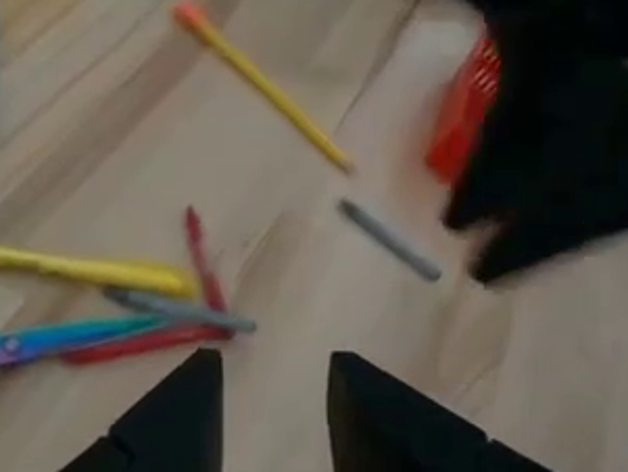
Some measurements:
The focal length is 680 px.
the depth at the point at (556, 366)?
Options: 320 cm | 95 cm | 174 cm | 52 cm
52 cm
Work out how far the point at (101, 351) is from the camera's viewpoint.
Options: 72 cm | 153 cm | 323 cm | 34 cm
34 cm
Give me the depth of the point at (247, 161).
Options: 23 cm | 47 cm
47 cm
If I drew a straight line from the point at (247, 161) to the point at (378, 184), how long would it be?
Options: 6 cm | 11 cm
11 cm
